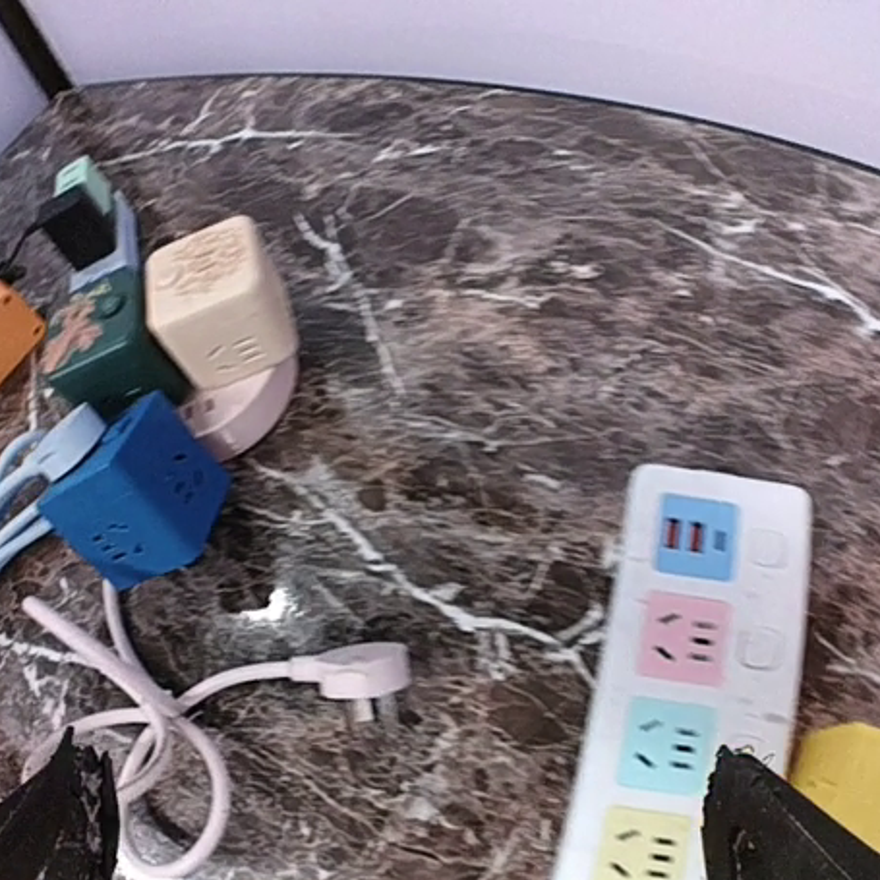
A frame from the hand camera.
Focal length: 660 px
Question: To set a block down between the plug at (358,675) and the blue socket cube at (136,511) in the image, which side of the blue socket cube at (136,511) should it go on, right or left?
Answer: right

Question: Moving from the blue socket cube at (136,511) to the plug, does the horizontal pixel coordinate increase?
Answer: yes

